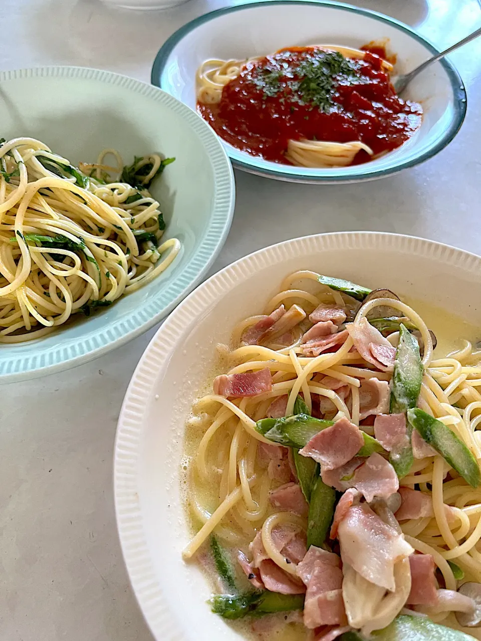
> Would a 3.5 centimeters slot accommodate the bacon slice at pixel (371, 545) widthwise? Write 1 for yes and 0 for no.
1
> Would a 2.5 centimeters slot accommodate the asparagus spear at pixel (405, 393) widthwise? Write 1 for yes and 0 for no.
1
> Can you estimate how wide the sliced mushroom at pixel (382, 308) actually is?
1.3 centimeters
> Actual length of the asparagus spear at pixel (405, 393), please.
6.1 centimeters
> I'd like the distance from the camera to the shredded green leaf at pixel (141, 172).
37.2 centimeters
